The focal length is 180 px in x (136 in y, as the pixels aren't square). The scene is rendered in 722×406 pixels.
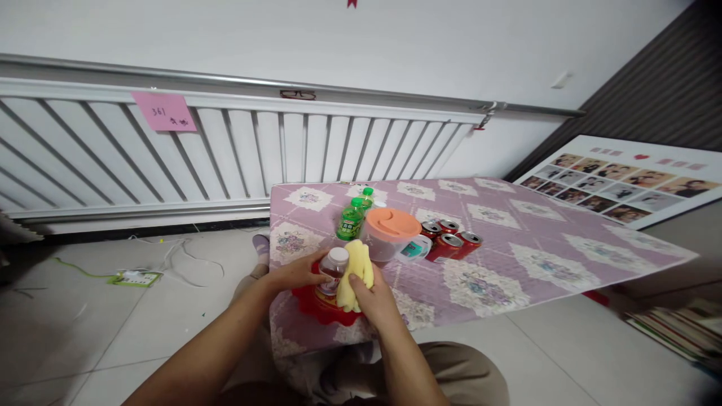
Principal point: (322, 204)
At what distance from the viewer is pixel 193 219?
3.425ft

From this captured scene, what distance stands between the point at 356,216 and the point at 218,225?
1015 mm

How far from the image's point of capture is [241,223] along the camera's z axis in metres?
1.18

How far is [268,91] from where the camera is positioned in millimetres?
632

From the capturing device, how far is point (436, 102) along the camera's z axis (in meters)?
0.84

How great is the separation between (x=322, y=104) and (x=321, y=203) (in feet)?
1.68

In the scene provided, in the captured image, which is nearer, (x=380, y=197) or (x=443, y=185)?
(x=380, y=197)

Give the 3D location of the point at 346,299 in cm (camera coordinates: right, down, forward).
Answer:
(4.1, 21.3, 29.9)

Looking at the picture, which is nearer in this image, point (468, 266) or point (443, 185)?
point (468, 266)

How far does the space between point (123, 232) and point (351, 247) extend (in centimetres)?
147.6

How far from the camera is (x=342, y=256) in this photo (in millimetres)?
337

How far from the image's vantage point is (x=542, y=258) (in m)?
0.59

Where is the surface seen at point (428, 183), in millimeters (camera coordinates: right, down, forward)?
(649, -168, 1082)

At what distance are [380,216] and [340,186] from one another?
1.809ft

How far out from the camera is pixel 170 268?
950mm

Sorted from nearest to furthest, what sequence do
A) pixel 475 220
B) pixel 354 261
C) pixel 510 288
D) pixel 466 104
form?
pixel 354 261 < pixel 510 288 < pixel 475 220 < pixel 466 104

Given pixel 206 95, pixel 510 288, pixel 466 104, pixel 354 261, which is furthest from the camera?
pixel 466 104

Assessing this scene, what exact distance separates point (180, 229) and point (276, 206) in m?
0.83

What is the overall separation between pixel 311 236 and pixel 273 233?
0.421 ft

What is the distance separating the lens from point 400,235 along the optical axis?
0.37 meters

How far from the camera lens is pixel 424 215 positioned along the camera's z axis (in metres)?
0.75

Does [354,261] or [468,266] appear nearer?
[354,261]

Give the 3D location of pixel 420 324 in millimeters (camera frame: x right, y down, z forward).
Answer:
(213, 345, 384)
